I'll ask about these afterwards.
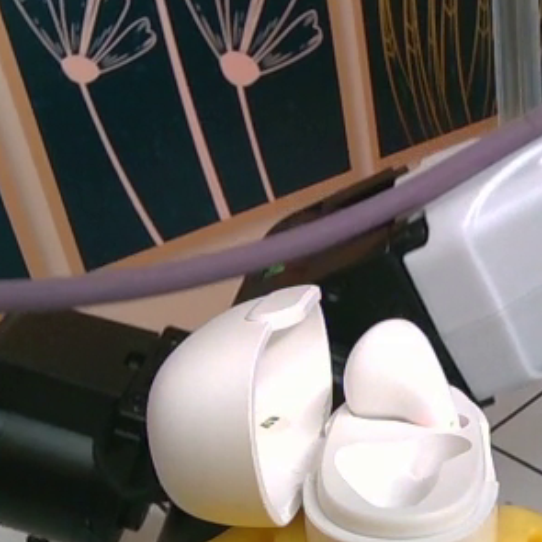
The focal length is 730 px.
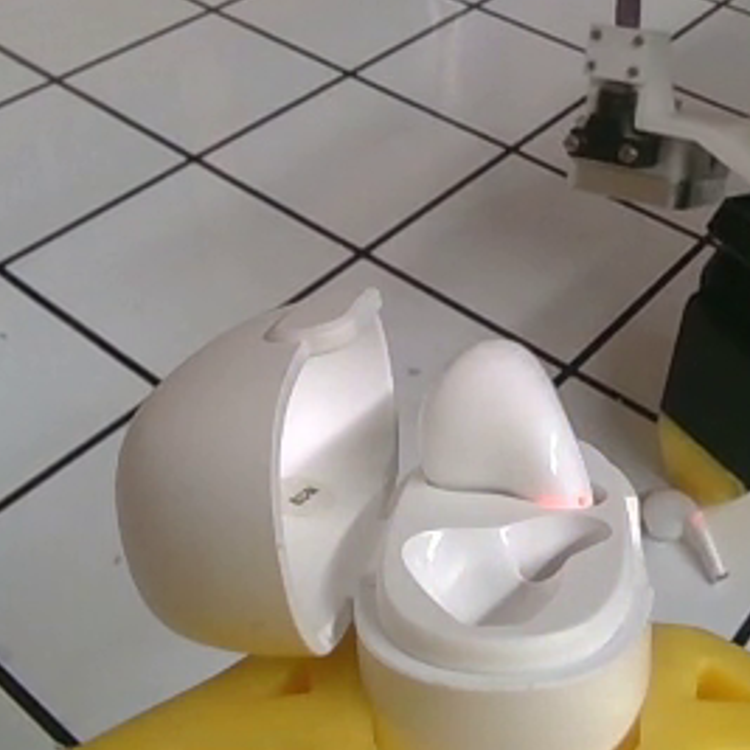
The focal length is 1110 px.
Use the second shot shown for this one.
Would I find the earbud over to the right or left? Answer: Right
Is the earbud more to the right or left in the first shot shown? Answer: Right
